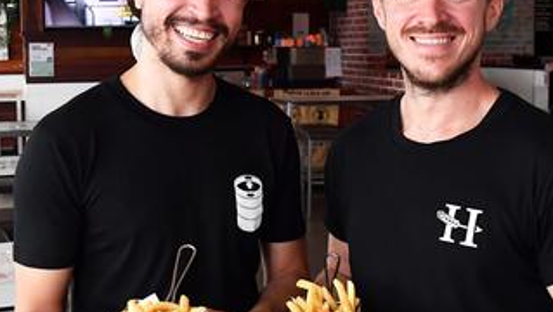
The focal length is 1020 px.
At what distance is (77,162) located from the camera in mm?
1846

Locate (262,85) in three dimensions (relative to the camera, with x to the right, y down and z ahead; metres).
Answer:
(-0.15, -0.76, 11.20)

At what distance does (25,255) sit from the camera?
184 centimetres

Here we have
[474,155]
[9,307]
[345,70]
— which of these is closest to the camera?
[474,155]

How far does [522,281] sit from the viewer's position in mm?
1684

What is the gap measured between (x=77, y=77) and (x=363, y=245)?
7066 mm

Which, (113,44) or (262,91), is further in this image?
(262,91)

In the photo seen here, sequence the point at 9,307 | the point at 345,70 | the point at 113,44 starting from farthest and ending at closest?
the point at 345,70 → the point at 113,44 → the point at 9,307

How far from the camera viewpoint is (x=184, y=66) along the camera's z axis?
72.6 inches

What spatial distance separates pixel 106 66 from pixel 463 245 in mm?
7222

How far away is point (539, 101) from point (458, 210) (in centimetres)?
851

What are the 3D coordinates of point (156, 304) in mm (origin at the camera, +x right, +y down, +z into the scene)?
(-194, 240, 1654)

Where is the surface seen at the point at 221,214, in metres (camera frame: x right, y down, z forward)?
(-0.10, 0.11, 1.91)

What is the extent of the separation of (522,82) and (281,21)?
4.70m

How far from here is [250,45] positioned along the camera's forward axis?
35.1ft

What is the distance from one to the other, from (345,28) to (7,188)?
7.88 m

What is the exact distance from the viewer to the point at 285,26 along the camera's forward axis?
46.0ft

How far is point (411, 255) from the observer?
5.71ft

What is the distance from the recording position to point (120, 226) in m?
1.86

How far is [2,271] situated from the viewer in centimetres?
320

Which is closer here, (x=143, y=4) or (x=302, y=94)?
(x=143, y=4)

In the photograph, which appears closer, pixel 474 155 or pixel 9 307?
pixel 474 155

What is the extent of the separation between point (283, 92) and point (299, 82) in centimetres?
74
